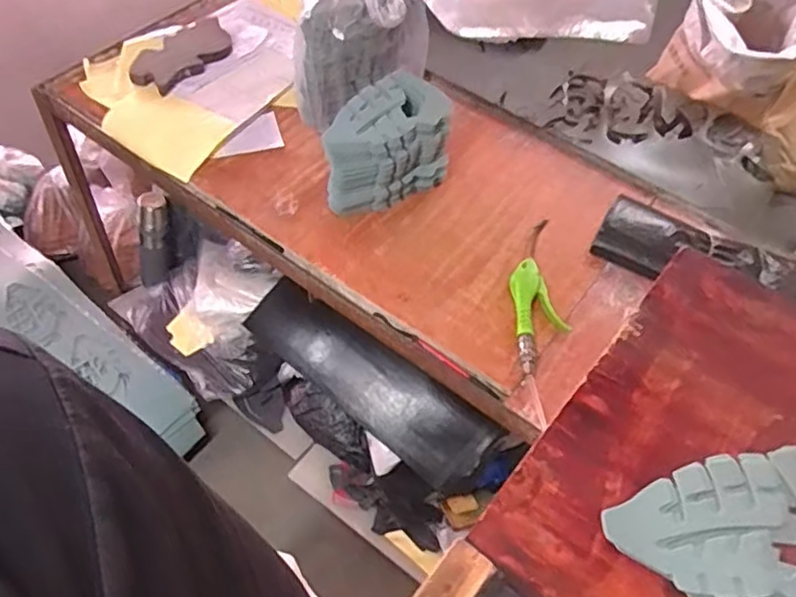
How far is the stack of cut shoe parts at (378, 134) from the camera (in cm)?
94.5
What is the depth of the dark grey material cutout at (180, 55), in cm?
114.1
